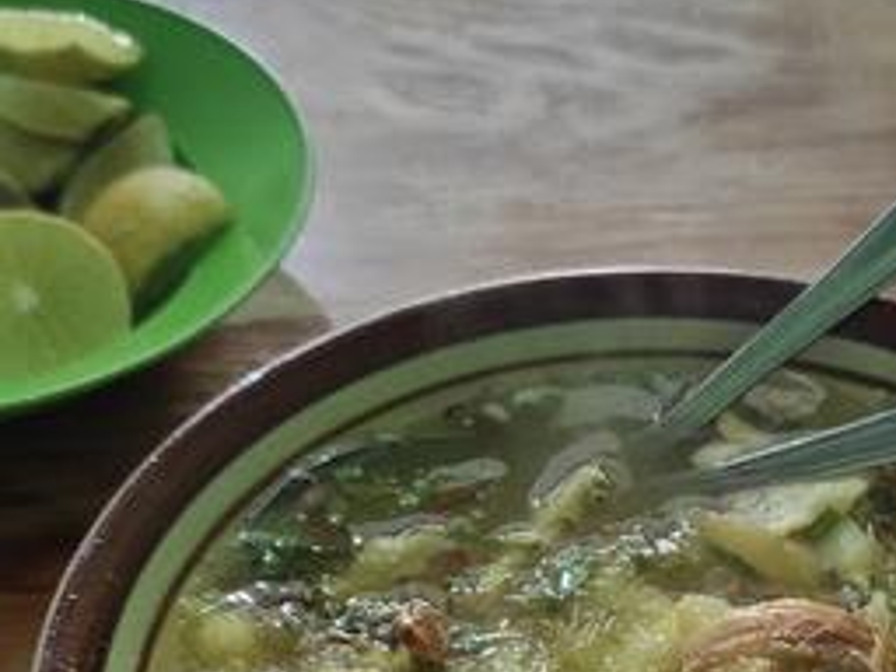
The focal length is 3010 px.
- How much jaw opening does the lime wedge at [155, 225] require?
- 2.3 cm or so.
